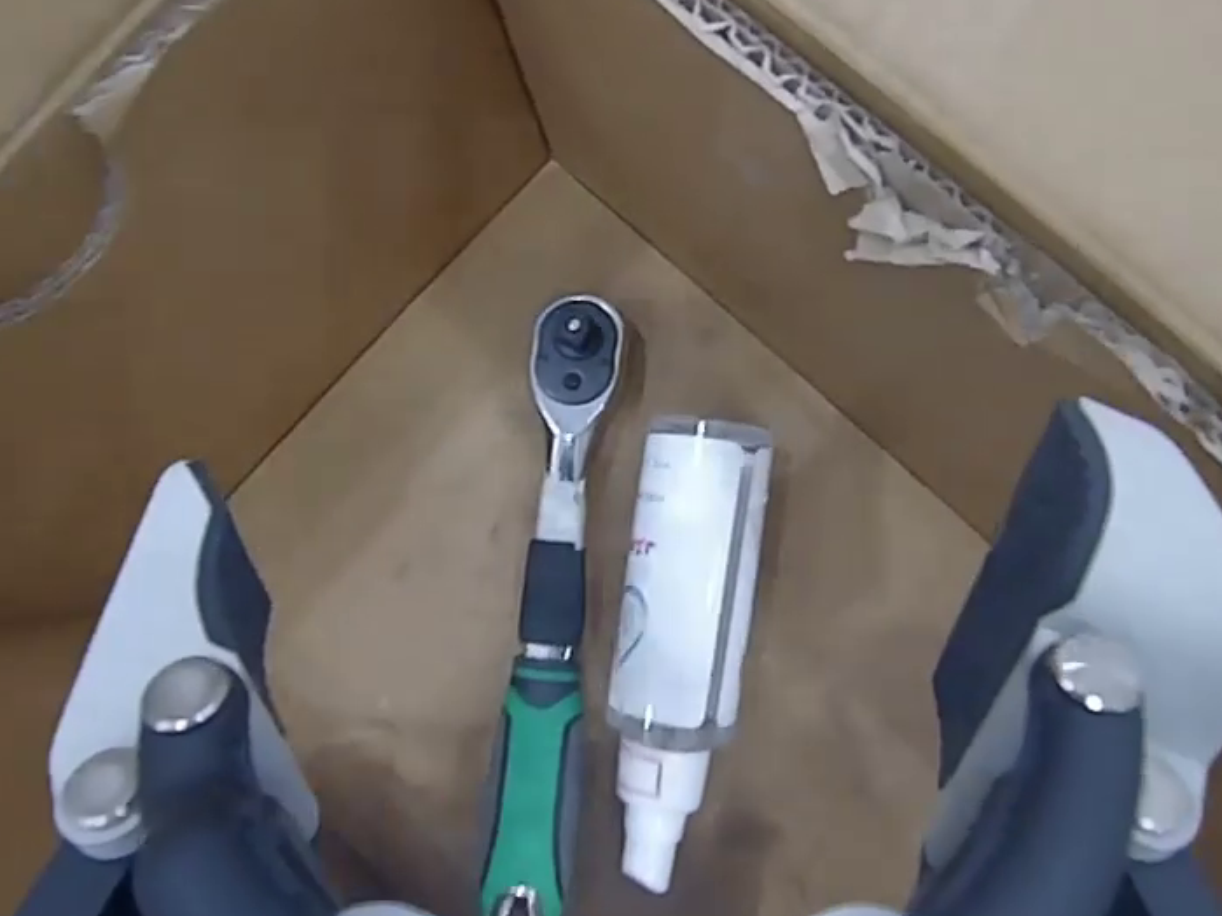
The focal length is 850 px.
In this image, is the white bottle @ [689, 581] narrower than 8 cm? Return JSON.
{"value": true}

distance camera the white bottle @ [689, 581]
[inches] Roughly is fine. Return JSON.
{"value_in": 10}

